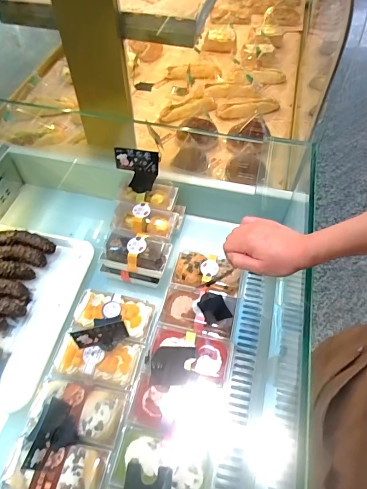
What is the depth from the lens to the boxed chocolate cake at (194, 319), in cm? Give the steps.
Edge pixels: (163, 305), (233, 318)
True size across the view ≈ 14.3 cm
Apparent size = √((233 − 163)² + (318 − 305)²) = 71 px
Focal length ≈ 350 px
Distance from the camera = focal length × true size / apparent size = 350 × 14.3 / 71 = 70.5 cm
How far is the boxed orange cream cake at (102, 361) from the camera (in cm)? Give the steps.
Edge pixels: (57, 353), (136, 369)
True size across the view ≈ 15.1 cm
Apparent size = √((136 − 57)² + (369 − 353)²) = 81 px
Distance from the camera = focal length × true size / apparent size = 350 × 15.1 / 81 = 65.2 cm
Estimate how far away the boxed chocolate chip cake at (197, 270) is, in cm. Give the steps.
Edge pixels: (175, 265), (240, 280)
True size across the view ≈ 14.2 cm
Apparent size = √((240 − 175)² + (280 − 265)²) = 67 px
Distance from the camera = focal length × true size / apparent size = 350 × 14.2 / 67 = 74.2 cm
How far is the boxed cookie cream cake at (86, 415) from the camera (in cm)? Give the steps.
Edge pixels: (40, 396), (123, 410)
True size across the view ≈ 14.4 cm
Apparent size = √((123 − 40)² + (410 − 396)²) = 84 px
Distance from the camera = focal length × true size / apparent size = 350 × 14.4 / 84 = 60.0 cm
